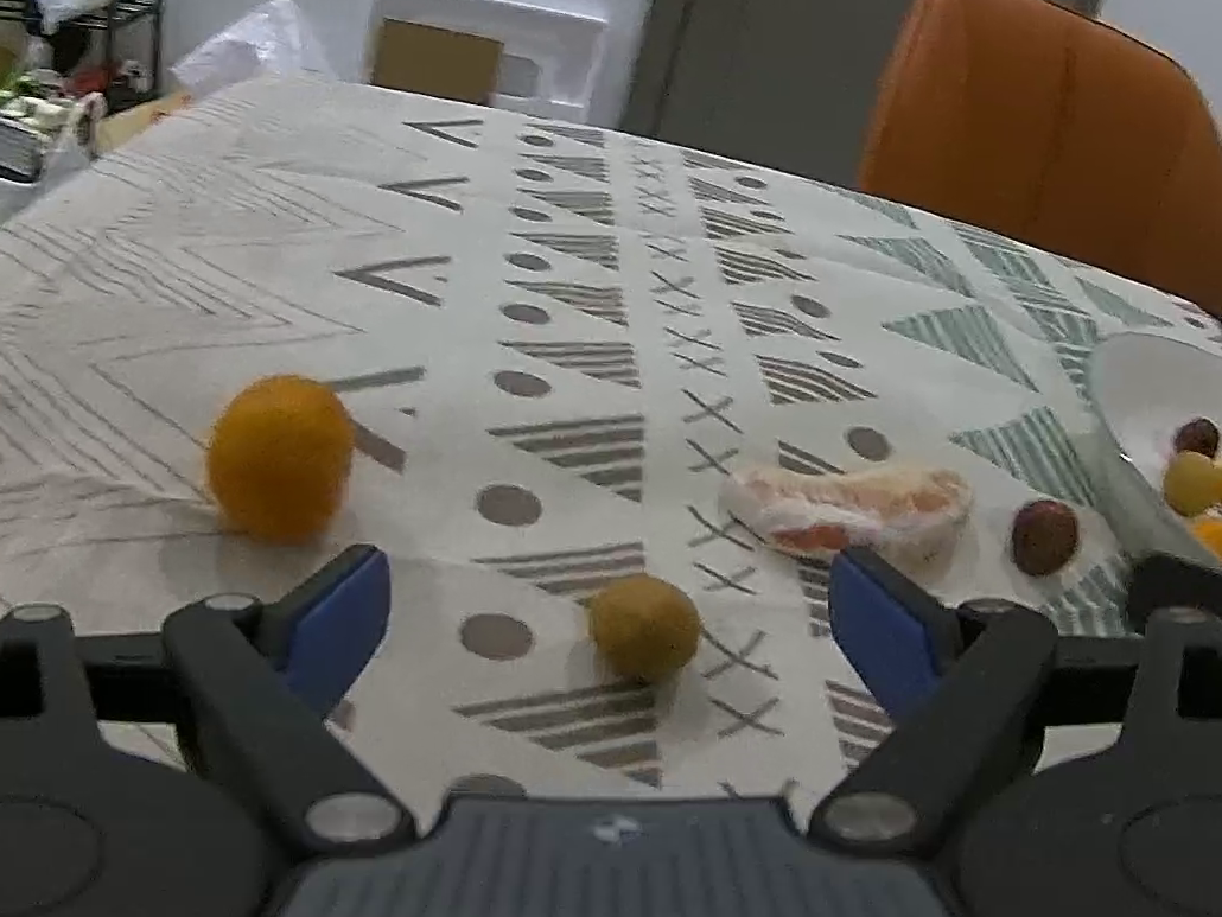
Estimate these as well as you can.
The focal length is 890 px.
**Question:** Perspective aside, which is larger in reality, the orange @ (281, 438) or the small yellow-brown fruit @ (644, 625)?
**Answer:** The orange

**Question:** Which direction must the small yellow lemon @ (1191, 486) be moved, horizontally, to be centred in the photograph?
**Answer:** Left

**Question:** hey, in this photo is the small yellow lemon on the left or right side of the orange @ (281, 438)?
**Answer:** Right

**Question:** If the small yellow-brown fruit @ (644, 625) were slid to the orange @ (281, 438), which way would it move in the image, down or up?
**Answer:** Up

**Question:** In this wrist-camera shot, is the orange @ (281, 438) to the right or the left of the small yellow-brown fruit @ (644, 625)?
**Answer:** Left

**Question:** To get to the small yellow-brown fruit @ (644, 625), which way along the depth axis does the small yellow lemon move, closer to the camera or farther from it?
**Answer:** Closer

